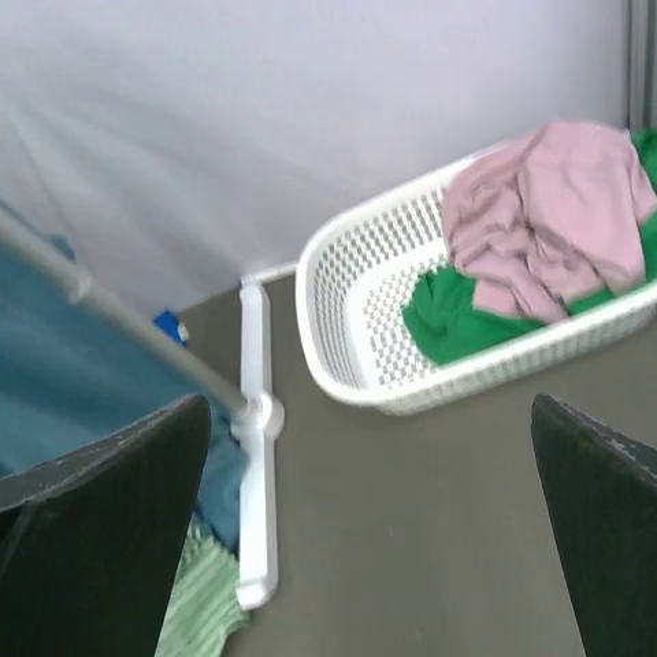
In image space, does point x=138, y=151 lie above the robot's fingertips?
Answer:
yes
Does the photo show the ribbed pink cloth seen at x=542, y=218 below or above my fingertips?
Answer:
above
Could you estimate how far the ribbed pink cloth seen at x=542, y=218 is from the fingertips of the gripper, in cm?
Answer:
39.3 cm
